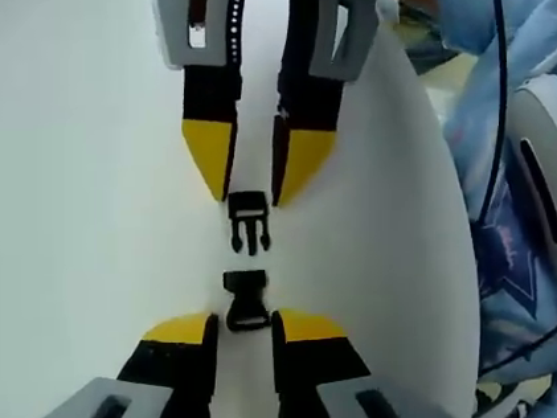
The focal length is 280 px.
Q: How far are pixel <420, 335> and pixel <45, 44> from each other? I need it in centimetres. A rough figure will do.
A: approximately 40cm
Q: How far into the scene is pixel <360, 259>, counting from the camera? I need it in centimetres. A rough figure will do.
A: approximately 15cm
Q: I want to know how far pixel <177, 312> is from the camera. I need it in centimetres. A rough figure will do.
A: approximately 12cm
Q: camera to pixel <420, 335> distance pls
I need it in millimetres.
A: approximately 137mm
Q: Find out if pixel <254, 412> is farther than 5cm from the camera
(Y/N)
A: Y
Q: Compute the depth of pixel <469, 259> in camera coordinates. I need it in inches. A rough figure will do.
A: approximately 6in
